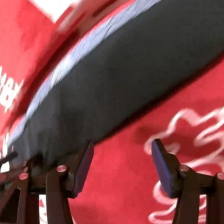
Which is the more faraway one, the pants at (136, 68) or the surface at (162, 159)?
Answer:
the pants at (136, 68)
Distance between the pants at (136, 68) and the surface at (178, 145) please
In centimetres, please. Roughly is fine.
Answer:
approx. 10 centimetres
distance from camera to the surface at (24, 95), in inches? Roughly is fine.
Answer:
approx. 15 inches
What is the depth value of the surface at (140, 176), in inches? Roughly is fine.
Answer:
approx. 6 inches
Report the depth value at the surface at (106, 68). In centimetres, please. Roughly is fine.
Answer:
approx. 18 centimetres
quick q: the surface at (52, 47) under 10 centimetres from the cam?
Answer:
no
